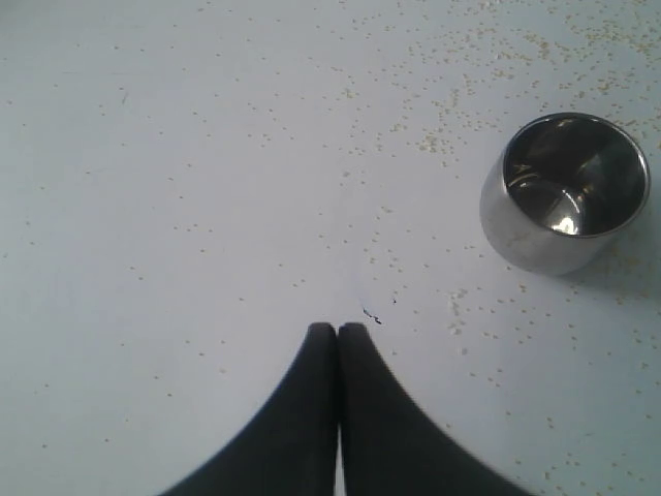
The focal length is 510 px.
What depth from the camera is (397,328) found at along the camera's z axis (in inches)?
12.05

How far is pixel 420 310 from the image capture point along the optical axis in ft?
1.01

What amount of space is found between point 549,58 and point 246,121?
0.717 ft

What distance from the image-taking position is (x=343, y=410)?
90 mm

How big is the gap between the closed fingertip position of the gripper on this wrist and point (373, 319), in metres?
0.19

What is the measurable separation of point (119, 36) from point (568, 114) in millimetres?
347

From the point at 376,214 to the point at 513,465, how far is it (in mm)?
162

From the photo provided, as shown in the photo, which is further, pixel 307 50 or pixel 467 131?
pixel 307 50

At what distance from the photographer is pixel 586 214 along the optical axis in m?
0.30

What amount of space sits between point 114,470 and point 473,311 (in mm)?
228

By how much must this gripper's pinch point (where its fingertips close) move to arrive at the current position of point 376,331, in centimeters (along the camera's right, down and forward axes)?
(2.7, 3.2, 18.7)

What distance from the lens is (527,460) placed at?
0.27m

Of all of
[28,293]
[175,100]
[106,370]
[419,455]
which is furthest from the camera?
[175,100]

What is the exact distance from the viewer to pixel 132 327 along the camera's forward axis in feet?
1.07

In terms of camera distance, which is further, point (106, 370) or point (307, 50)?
point (307, 50)

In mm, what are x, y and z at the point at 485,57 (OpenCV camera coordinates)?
(111, -119, 364)

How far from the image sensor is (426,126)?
1.156ft

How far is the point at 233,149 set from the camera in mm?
365

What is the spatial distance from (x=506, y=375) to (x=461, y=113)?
0.17 m

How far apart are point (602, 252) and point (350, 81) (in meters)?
0.20

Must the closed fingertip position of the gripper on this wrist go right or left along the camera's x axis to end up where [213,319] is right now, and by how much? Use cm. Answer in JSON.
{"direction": "left", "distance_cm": 7.5}

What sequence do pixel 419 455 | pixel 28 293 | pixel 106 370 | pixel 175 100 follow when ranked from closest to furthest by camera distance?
pixel 419 455, pixel 106 370, pixel 28 293, pixel 175 100

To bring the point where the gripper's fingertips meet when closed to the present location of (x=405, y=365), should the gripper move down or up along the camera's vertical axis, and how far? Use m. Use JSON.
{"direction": "down", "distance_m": 0.050}

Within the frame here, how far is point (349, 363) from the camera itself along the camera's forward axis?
95 millimetres

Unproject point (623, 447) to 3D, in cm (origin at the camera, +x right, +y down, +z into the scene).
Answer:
(15.4, 11.7, 27.0)

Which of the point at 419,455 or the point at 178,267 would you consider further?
the point at 178,267

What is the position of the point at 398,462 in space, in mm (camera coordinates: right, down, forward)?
(9, 30, 66)
